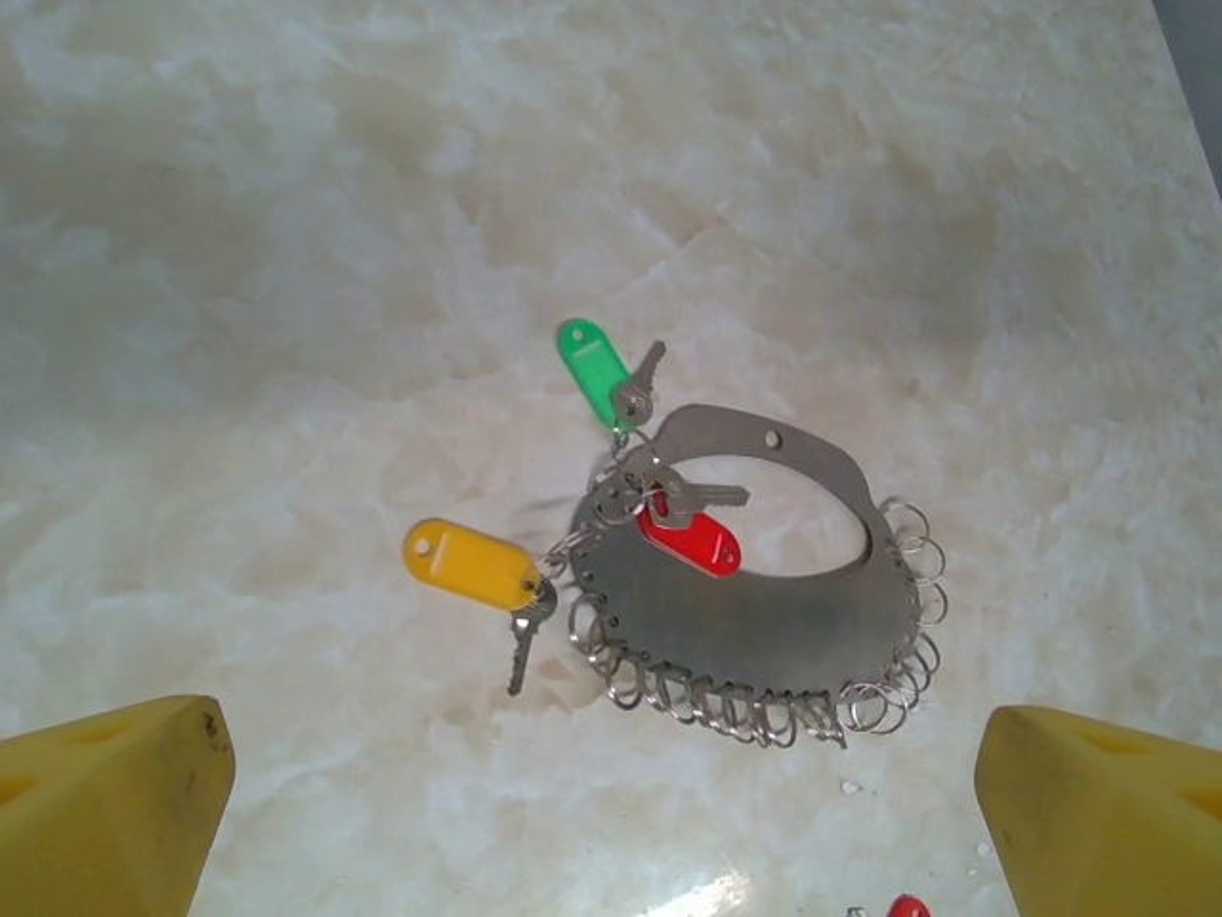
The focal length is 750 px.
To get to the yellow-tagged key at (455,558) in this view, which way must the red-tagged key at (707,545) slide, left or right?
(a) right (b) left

b

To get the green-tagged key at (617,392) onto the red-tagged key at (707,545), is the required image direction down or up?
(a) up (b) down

b

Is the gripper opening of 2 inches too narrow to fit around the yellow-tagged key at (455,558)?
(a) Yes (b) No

b

